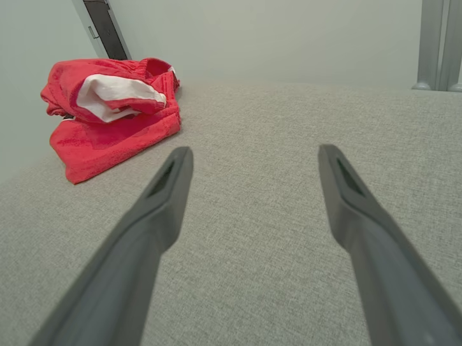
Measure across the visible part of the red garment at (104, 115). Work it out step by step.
True size ≈ 15.9 cm
Opposite edges: (59, 124), (176, 101)
Size in the image = √((176 − 59)² + (124 − 101)²) = 119 px
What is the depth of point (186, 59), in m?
1.01
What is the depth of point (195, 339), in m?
0.20
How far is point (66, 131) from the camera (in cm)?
40.3
